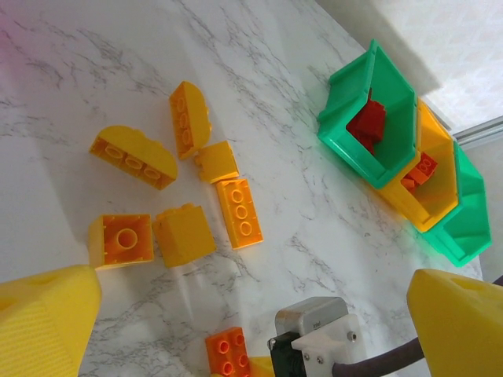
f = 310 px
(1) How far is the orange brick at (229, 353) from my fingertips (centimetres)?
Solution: 18.6 cm
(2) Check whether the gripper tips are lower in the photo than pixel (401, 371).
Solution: no
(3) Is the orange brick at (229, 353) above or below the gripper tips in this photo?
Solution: below
